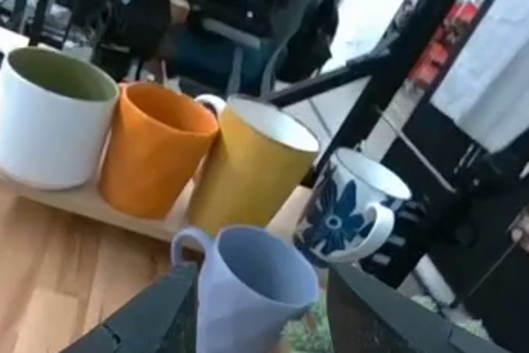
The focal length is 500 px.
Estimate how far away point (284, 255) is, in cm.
41.4
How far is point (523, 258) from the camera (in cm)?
230.0
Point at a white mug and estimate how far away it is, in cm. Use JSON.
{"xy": [55, 97], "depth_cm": 37.1}
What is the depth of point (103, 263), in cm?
45.1
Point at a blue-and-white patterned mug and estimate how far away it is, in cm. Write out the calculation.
Pixel: (345, 226)
Opposite edges: (321, 266), (378, 162)
Span in pixels = √((378 - 321)² + (266 - 162)²) = 119 px
Actual span ≈ 12.2 cm
Depth = focal length × actual span / span in pixels = 500 × 12.2 / 119 = 51.3 cm
